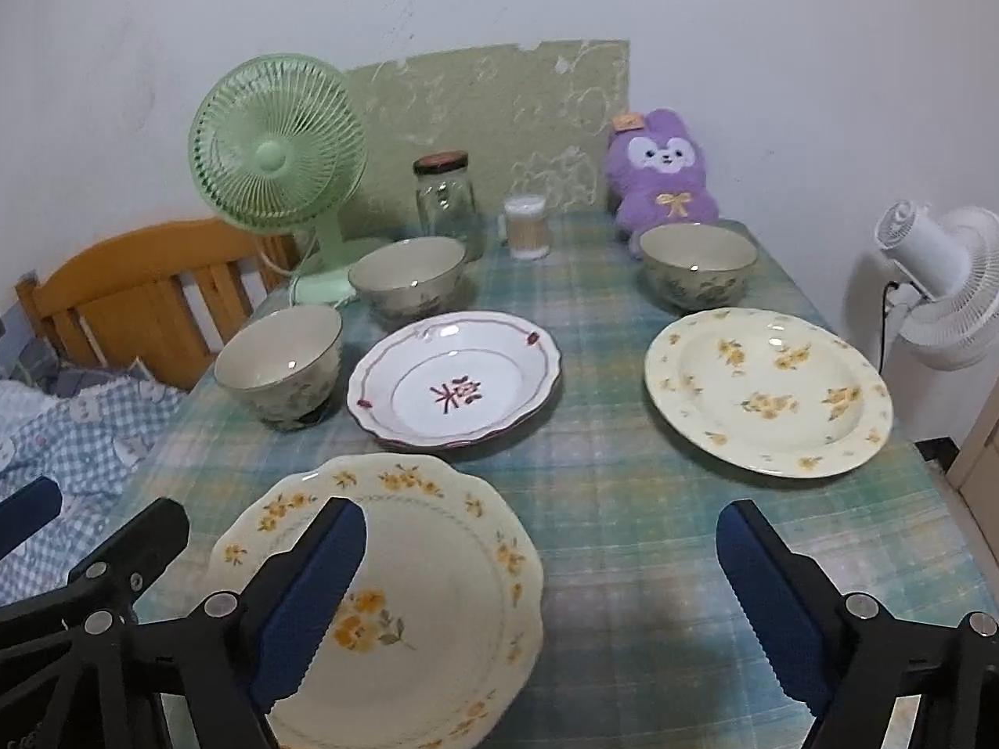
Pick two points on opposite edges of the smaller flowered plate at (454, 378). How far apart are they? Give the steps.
Physical span ≈ 17.3 cm
Opposite edges: (349, 406), (559, 353)
Span in the image = √((559 - 349)² + (406 - 353)²) = 217 px
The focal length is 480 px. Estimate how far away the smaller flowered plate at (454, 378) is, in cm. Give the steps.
Distance from the camera = focal length × physical span / span in the image = 480 × 17.3 / 217 = 38.3 cm
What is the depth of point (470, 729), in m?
0.170
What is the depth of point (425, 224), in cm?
58.2
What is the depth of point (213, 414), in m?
0.411
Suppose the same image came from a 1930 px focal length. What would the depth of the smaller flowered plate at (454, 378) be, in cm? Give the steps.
Distance from the camera = focal length × physical span / span in the image = 1930 × 17.3 / 217 = 153.9 cm
